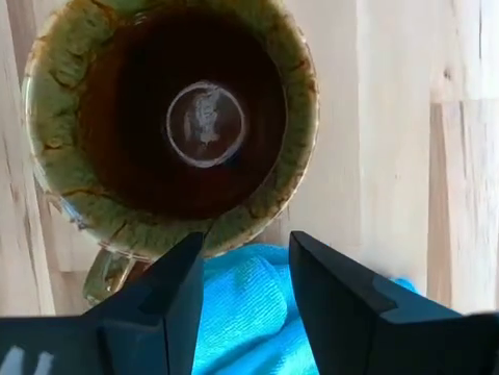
[request] my fingertips and the green-lined dark mug located at column 172, row 89: how far apart?
[A] 8.0 cm [B] 12.8 cm
[reply] [B] 12.8 cm
